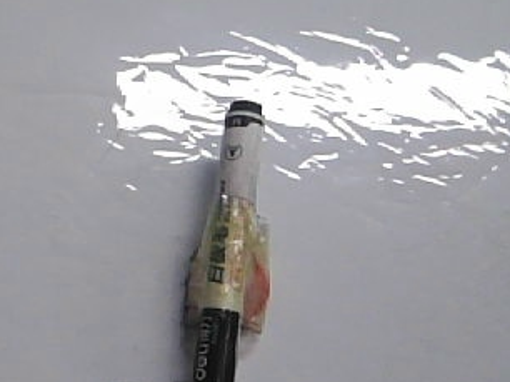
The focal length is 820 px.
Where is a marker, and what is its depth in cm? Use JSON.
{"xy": [229, 264], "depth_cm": 28.5}
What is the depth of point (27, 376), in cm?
28.9
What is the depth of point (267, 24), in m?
0.35
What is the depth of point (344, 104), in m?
0.34
